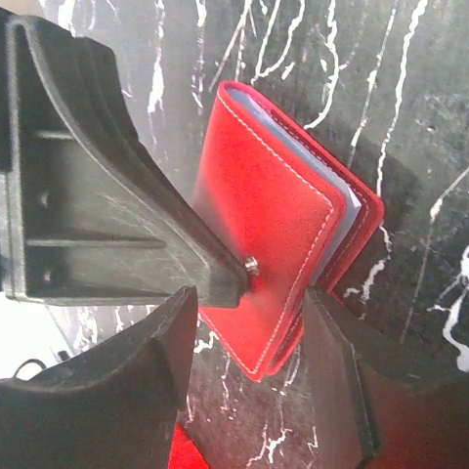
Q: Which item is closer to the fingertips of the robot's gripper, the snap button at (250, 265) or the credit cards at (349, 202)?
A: The snap button
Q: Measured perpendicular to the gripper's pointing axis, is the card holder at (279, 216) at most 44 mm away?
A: Yes
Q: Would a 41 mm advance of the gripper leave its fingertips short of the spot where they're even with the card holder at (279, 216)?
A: No
